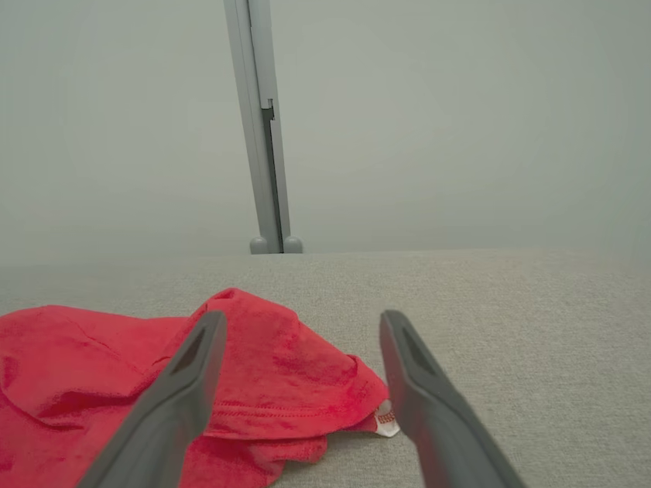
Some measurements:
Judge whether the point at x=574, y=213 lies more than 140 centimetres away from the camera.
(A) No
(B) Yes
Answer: A
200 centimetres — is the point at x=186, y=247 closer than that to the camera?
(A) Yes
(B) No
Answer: A
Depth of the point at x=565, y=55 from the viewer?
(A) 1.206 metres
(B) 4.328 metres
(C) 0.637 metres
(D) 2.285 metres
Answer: C
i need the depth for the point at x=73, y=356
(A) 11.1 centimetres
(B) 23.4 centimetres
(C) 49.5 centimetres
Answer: B
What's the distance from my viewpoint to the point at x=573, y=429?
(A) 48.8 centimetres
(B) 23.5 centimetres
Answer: B
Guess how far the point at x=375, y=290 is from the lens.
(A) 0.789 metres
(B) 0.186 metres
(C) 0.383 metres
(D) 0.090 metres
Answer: C
